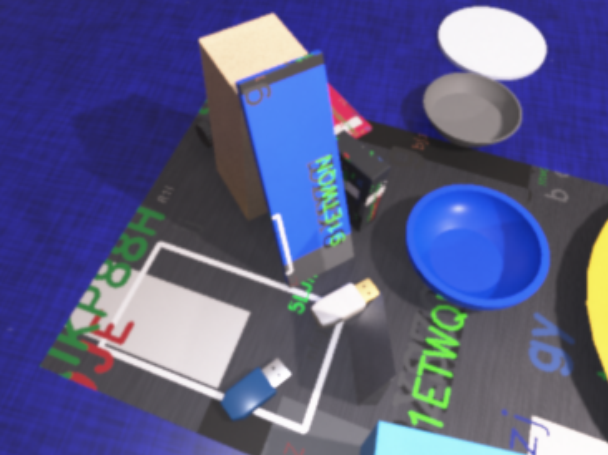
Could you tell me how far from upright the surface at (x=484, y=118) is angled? 90°.
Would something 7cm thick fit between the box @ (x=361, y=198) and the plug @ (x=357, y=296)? No.
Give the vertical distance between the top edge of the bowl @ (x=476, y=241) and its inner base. 2cm.
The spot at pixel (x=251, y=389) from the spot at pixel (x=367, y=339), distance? 7cm.
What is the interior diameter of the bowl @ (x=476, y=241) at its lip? 8cm.
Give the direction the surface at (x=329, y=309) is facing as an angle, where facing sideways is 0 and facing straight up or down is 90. 88°.
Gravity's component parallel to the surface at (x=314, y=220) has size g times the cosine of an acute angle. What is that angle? 24°.
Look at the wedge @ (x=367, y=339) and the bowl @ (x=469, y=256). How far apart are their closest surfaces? 4cm.
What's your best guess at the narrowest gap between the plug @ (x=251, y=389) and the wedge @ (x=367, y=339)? 4cm.
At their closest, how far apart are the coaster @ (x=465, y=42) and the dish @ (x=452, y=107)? 2cm.
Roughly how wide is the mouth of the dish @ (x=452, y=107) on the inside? 7cm.
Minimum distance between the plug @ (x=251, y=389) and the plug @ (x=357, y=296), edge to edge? 3cm.
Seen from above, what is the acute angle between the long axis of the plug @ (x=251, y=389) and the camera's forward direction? 46°.
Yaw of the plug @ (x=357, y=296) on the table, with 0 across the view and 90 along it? 31°.
